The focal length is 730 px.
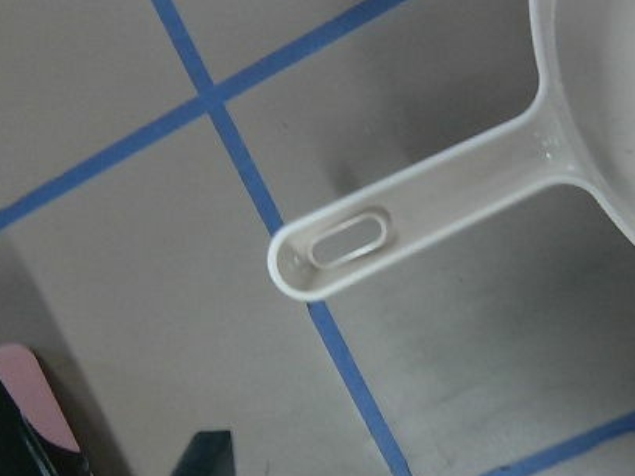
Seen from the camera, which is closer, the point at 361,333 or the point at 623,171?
the point at 623,171

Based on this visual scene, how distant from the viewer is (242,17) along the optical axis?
0.373 m

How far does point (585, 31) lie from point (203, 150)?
0.648 feet

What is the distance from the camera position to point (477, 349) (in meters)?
0.360

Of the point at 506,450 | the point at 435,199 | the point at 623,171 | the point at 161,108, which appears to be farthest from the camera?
the point at 161,108

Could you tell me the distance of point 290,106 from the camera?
0.371 metres

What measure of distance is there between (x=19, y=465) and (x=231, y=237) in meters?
0.146

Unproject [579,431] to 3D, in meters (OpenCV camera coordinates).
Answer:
(0.131, 0.097, 0.352)

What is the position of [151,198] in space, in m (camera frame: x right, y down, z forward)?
(-0.086, -0.021, 0.393)

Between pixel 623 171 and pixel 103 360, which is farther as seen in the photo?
pixel 103 360

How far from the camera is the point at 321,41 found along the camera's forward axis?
0.364 m

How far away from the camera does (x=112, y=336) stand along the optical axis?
1.335 feet

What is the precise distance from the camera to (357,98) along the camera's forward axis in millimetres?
363

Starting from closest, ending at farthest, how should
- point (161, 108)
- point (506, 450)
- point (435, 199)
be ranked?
point (435, 199) < point (506, 450) < point (161, 108)

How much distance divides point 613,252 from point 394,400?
0.438 ft

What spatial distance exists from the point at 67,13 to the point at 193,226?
127 millimetres

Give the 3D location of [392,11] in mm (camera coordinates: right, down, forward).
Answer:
(37, -110, 355)

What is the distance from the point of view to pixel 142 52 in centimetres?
38.7

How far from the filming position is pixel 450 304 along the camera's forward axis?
0.361m

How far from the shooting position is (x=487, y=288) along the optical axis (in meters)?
0.356

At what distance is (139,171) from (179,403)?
4.94 inches

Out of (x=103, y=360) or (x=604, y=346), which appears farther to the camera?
(x=103, y=360)

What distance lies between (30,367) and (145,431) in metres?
0.069
